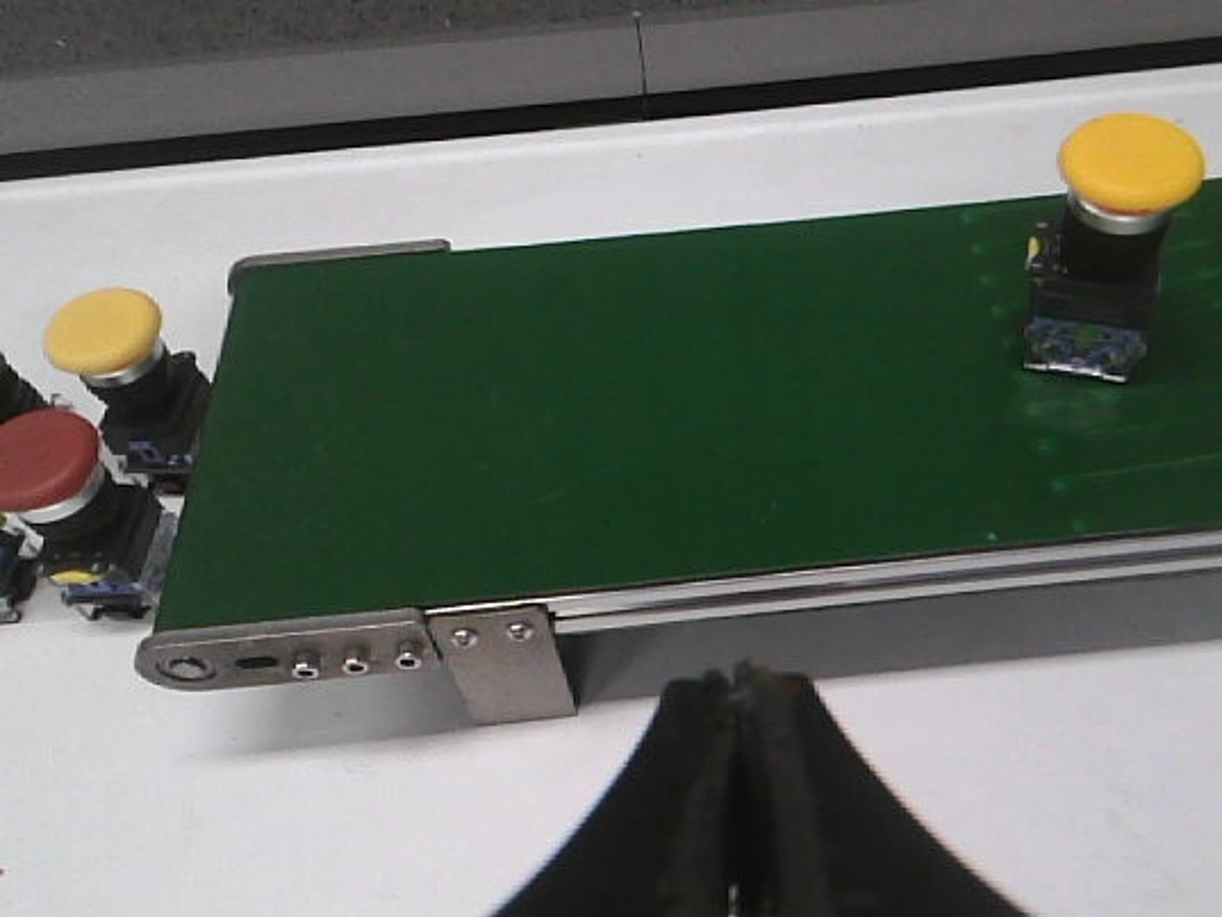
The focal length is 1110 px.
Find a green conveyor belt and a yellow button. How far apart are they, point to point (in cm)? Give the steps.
Green conveyor belt: pixel (517, 422), depth: about 35.4 cm
Yellow button: pixel (1134, 164), depth: about 30.9 cm
Gap in the image plane: about 19.1 cm
Depth gap = 35.4 - 30.9 = 4.5 cm
Straight-line distance = sqrt(gap in the image plane^2 + depth gap^2) = sqrt(19.1^2 + 4.5^2) = 19.6 cm
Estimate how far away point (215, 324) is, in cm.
48.1
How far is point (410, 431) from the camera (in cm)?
35.3
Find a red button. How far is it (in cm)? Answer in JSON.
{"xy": [48, 444], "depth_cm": 34.5}
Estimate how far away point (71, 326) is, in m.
0.38
